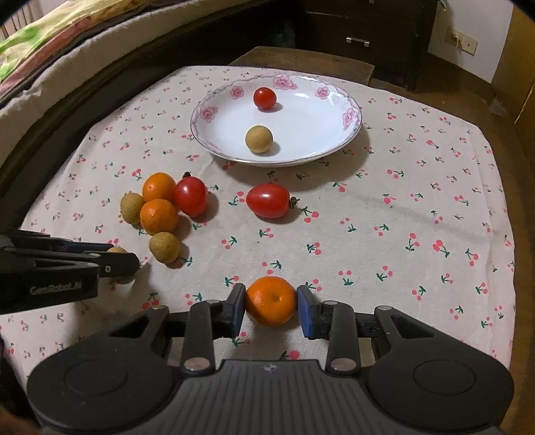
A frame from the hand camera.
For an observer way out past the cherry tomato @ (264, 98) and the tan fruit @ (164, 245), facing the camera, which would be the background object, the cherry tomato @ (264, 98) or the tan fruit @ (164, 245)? The tan fruit.
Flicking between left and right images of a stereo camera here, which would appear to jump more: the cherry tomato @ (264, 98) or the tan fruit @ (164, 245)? The tan fruit.
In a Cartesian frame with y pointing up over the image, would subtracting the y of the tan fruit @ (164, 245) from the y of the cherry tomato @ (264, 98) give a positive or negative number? Positive.
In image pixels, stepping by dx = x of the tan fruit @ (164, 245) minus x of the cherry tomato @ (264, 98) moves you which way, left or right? Left.
